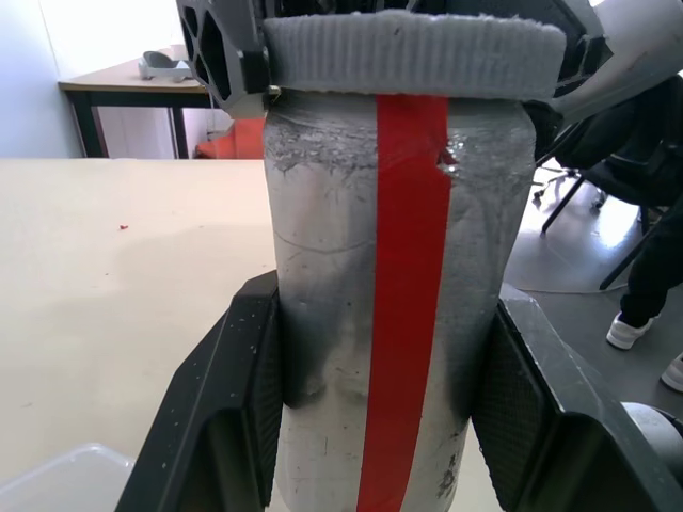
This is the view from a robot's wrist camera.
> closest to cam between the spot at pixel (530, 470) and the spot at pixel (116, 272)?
spot at pixel (530, 470)
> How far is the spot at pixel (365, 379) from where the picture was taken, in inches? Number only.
2.8
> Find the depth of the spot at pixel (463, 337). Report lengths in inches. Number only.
2.7
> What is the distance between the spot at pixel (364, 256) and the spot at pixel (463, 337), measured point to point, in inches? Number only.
0.9
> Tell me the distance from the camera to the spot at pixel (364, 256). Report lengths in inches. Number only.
2.5
